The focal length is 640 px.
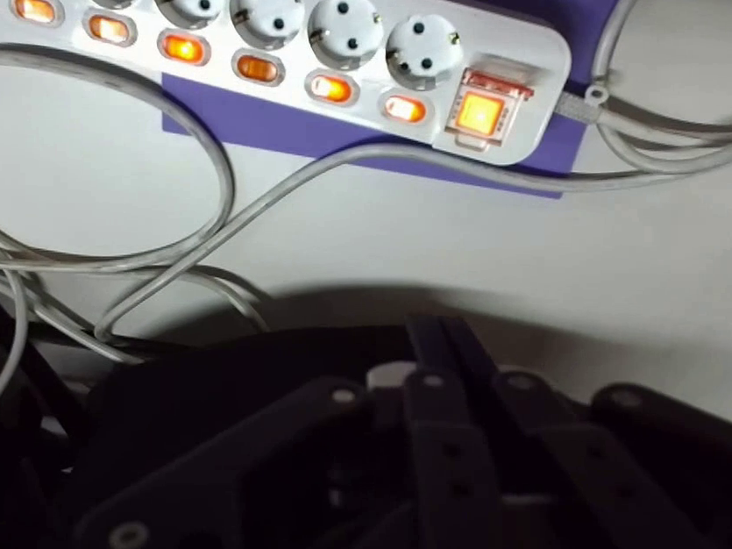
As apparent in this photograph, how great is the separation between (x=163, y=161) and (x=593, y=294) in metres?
0.30

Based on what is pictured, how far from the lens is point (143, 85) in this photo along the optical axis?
39.1 cm

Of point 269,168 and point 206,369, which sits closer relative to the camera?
point 269,168

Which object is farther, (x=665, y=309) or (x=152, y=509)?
(x=665, y=309)

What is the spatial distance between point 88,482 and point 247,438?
35.6 cm

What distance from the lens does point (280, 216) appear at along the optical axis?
0.43m

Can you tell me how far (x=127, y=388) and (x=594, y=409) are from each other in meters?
0.41

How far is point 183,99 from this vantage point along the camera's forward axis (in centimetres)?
39.7

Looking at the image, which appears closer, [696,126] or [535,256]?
[696,126]

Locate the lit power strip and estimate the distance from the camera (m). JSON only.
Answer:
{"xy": [305, 54], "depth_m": 0.344}

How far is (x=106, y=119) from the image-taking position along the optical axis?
0.41 m

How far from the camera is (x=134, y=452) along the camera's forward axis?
41.1 centimetres

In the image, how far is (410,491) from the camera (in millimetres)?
91

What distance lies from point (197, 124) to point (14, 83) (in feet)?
0.40

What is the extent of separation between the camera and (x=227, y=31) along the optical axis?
0.34 metres

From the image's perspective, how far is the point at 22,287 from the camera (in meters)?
0.47

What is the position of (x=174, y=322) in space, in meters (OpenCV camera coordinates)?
(-0.147, 0.037, 0.484)

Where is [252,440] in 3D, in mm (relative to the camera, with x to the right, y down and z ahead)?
(-19, 28, 105)
